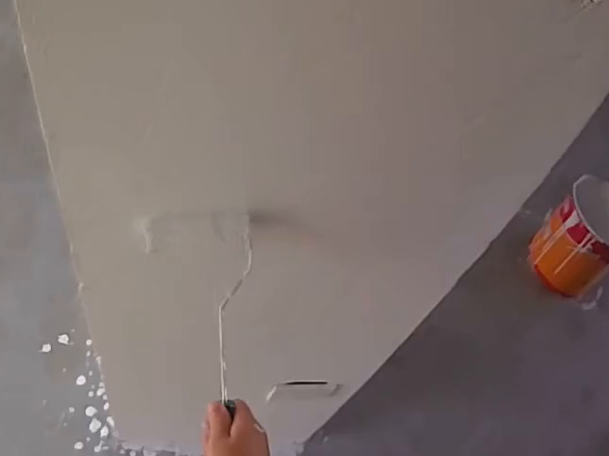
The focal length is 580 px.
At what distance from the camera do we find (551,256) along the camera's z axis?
75.19 inches

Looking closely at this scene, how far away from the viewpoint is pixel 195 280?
0.635m

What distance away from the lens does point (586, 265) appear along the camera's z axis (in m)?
1.805

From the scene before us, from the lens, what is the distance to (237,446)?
0.517 meters
